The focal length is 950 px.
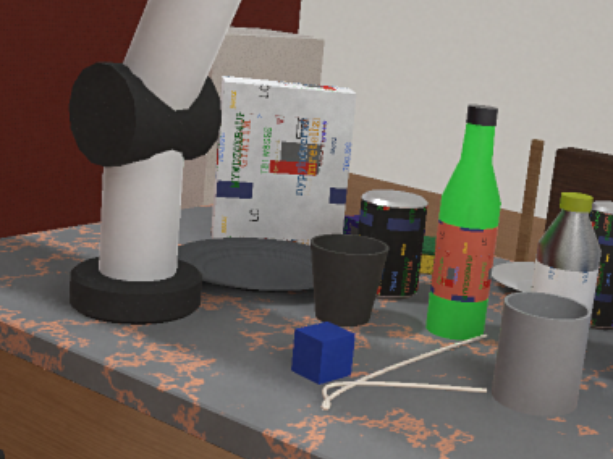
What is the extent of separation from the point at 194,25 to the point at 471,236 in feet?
1.06

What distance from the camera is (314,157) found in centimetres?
119.0

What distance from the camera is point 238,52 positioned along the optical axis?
8.967 ft

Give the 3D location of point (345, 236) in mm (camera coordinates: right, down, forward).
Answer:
(41, 8, 997)

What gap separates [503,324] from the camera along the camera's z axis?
79.0 cm

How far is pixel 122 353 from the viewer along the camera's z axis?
2.788 feet

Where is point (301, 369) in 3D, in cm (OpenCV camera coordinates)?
(-0.3, 12.0, 82.5)

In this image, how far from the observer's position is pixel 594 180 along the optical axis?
111.32 inches

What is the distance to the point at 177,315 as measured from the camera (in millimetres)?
932

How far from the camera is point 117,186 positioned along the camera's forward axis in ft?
3.00

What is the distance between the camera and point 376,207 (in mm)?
1026
